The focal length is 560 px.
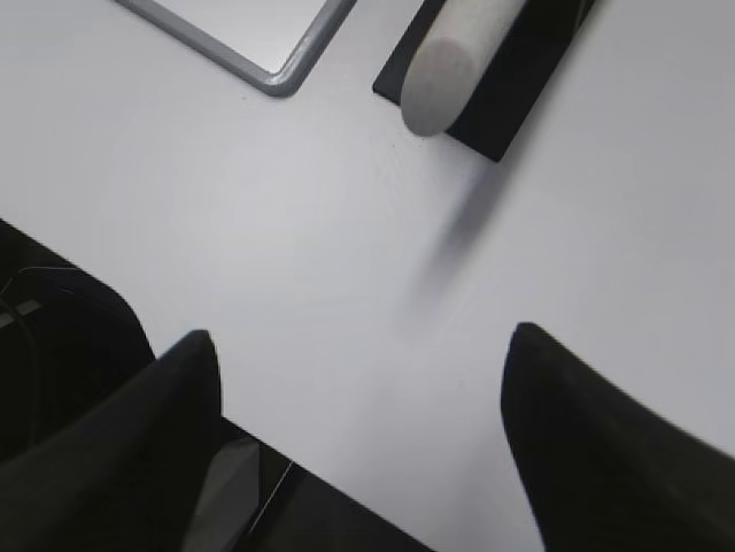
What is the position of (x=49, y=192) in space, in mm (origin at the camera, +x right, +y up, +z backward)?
(-162, 32, -288)

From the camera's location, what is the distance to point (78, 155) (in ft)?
0.95

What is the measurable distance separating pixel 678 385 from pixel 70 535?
0.29 metres

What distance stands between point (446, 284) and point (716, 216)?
14.4 cm

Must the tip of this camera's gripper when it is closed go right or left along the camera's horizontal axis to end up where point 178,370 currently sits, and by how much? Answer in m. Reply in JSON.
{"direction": "left", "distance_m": 0.032}

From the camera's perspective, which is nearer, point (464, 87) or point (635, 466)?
point (635, 466)

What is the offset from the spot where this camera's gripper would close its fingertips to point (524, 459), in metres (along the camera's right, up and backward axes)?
(0.031, -0.014, 0.011)

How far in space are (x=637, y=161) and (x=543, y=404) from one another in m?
0.24

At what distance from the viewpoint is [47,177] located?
289 millimetres

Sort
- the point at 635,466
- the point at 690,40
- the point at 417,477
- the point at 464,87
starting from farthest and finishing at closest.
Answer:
the point at 690,40 → the point at 417,477 → the point at 464,87 → the point at 635,466

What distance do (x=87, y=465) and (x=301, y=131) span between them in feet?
0.78

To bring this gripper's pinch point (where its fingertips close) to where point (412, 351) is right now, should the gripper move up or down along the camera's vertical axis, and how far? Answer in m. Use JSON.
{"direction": "down", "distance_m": 0.023}

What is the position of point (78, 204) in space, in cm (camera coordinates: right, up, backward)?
(-14.7, 2.6, -28.8)

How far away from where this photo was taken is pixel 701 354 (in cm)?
28.7

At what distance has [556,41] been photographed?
0.29m

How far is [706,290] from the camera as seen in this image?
29.0cm

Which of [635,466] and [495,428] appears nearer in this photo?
[635,466]

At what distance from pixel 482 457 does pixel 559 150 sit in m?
0.16

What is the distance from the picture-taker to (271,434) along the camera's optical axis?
10.99 inches

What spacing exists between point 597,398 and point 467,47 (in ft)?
0.31

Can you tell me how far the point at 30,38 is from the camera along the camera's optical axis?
29.4 centimetres

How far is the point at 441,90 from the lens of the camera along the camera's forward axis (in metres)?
0.15

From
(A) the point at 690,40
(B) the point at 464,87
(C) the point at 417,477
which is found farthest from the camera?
(A) the point at 690,40

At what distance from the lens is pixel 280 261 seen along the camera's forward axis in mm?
287

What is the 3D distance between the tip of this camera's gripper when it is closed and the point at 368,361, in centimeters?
16.5

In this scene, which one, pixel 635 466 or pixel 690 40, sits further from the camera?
pixel 690 40

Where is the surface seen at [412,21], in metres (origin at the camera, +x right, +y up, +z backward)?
(0.023, 0.122, -0.297)
